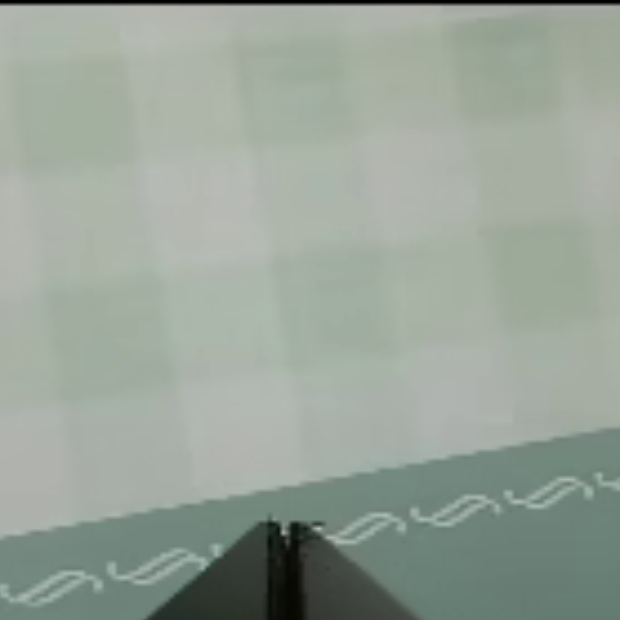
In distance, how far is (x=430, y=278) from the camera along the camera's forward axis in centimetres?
37.9

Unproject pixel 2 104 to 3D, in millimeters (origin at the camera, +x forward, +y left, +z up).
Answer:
(363, 103, 68)

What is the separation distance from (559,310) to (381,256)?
68 mm

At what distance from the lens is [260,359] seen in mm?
362

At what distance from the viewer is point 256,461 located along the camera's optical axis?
13.98 inches

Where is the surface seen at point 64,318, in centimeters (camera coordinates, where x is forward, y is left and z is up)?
(35.3, 8.1, -0.3)

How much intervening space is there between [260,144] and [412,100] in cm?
5.8

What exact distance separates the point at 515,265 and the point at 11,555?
19.9 cm

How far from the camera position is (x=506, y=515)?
1.206ft

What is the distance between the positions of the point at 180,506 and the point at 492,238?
14.5 centimetres

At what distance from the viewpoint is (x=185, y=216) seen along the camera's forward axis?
36.7 cm

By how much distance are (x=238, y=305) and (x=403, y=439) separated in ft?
0.238

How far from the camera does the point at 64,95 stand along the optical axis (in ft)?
1.206

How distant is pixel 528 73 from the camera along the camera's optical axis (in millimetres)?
402

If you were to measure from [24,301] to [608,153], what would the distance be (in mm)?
216

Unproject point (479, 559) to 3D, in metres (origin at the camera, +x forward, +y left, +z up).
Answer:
(0.363, -0.058, -0.086)

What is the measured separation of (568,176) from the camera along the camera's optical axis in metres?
0.397

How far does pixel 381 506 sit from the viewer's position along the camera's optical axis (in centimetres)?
36.0
